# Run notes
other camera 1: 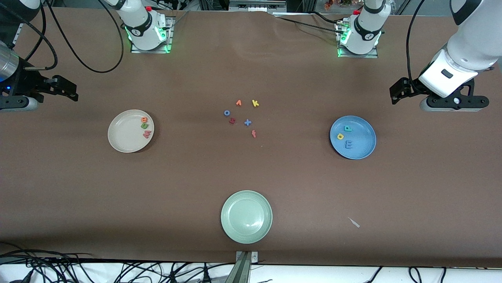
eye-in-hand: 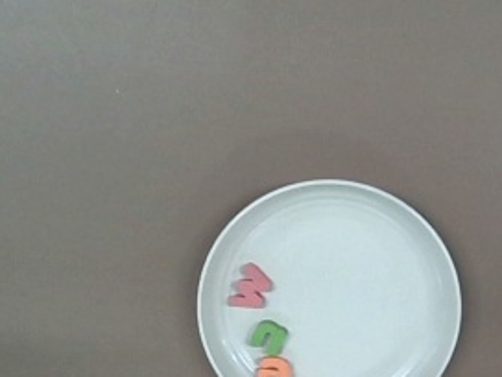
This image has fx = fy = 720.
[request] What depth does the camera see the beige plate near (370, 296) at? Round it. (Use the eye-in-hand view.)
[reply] 0.54 m
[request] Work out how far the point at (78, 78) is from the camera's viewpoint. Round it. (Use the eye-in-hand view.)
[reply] 0.57 m
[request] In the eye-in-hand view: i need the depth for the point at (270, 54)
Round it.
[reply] 0.54 m
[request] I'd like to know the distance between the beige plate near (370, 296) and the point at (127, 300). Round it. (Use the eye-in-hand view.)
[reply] 0.19 m
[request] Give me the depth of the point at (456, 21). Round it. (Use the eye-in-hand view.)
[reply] 0.52 m
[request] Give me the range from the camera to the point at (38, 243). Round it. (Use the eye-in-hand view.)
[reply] 0.58 m
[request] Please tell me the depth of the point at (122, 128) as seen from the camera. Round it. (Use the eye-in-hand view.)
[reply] 0.56 m
